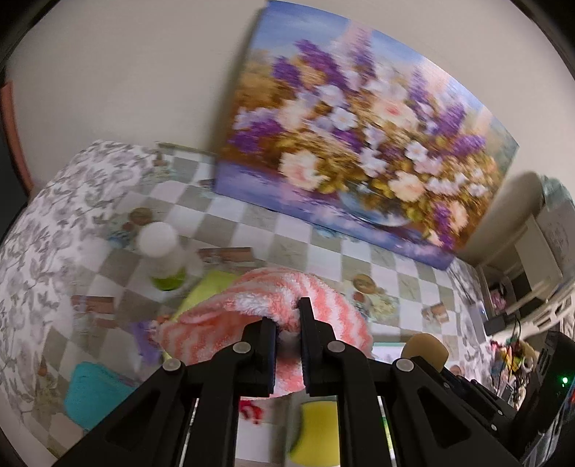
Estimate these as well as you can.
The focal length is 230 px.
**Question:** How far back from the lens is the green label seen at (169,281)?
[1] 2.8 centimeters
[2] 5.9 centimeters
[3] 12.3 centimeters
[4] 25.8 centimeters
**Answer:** 4

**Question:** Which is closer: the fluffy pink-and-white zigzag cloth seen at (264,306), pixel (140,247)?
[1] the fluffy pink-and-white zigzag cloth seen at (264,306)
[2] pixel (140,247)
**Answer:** 1

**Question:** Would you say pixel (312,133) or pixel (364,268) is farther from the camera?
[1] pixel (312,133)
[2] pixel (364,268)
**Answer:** 2

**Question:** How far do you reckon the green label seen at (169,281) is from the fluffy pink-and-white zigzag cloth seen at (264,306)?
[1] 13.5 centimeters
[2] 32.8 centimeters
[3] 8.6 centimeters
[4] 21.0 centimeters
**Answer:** 4

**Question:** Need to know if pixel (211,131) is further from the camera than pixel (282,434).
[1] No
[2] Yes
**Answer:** 2

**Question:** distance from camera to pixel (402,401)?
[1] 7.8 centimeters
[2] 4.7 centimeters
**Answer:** 2

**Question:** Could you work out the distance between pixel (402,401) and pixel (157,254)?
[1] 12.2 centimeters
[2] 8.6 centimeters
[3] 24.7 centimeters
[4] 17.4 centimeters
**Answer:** 3

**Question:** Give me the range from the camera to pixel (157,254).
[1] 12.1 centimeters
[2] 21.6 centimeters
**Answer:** 2

